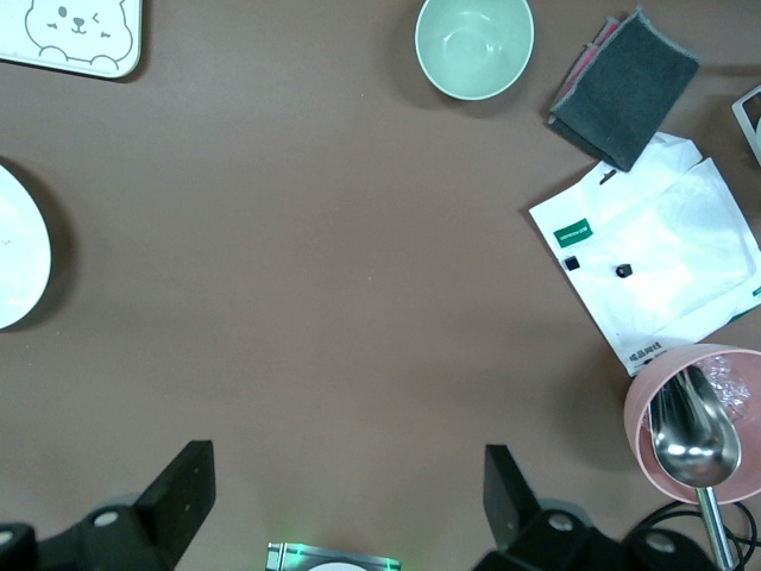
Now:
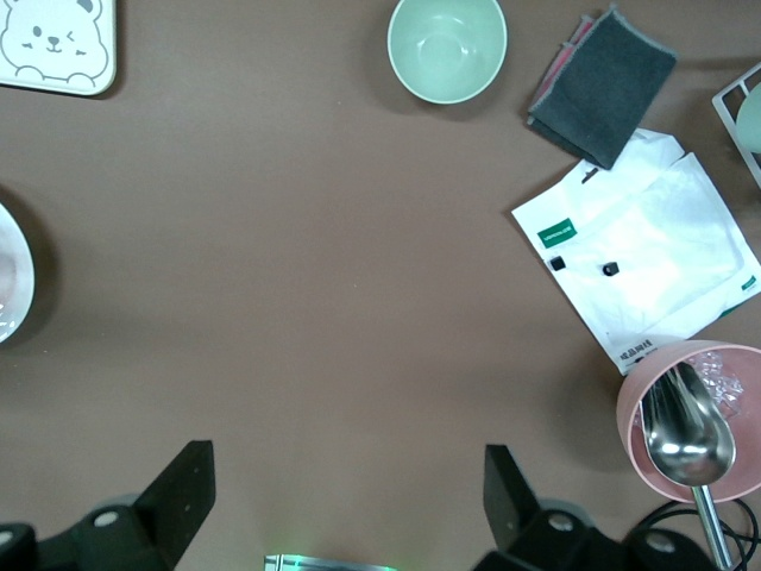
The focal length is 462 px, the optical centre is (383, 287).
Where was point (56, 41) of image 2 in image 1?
[81, 22]
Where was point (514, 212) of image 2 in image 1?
[531, 211]
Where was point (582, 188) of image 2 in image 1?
[599, 189]
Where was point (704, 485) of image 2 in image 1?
[709, 487]
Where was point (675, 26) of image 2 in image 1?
[700, 31]
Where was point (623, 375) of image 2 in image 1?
[631, 376]
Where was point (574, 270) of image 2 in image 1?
[588, 270]
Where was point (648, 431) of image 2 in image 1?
[655, 432]
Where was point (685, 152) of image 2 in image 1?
[703, 157]
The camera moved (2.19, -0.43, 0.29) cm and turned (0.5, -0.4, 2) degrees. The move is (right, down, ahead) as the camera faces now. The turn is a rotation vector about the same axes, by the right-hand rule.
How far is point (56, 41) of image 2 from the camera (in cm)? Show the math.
In image 1: (81, 22)
Lens distortion: small
Without the rotation = (81, 22) rotated by (-0.5, 0.4, -2) degrees = (78, 39)
Shift in x = 78 − 56 = 22 px
Pixels from centre = 78 − 383 = -305 px
Depth = (focal length × move right − pixels from centre × move ahead) ÷ shift = (462 × 2.19 − (-305) × 0.29) ÷ 22 = (1011.78 − (-88.45)) ÷ 22 = 1100.23 ÷ 22 = 50.0 cm
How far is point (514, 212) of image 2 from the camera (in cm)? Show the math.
In image 1: (531, 211)
Lens distortion: small
Without the rotation = (531, 211) rotated by (-0.5, 0.4, -2) degrees = (532, 210)
Shift in x = 532 − 514 = 18 px
Pixels from centre = 532 − 383 = 149 px
Depth = (focal length × move right − pixels from centre × move ahead) ÷ shift = (462 × 2.19 − 149 × 0.29) ÷ 18 = (1011.78 − 43.21) ÷ 18 = 968.57 ÷ 18 = 53.8 cm
